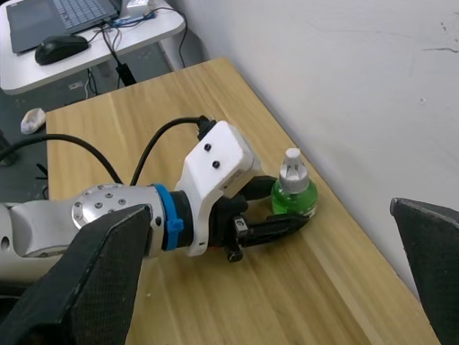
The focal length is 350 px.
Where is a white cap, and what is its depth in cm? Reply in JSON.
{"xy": [293, 174], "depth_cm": 31.3}
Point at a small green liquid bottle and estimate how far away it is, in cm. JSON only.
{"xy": [293, 194], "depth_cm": 32.4}
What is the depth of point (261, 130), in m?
0.441
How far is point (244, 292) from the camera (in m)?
0.303
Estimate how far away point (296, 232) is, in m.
0.338
